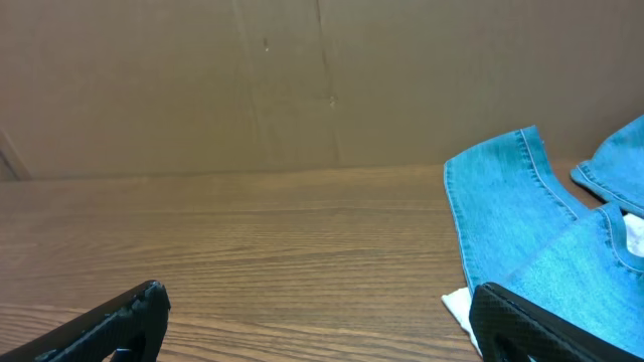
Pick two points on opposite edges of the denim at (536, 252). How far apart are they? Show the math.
Real size ~ 16.3 cm
Endpoints: (464, 269), (625, 233)
Apparent size = sqrt((625 - 464)**2 + (269 - 233)**2) = 165 px
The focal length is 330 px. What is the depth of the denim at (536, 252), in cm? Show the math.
Depth = focal length * real size / apparent size = 330 * 16.3 / 165 = 32.6 cm
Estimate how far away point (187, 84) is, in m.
0.63
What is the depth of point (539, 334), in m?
0.07
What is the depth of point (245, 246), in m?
0.45
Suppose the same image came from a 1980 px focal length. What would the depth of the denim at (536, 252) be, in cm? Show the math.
Depth = focal length * real size / apparent size = 1980 * 16.3 / 165 = 195.6 cm
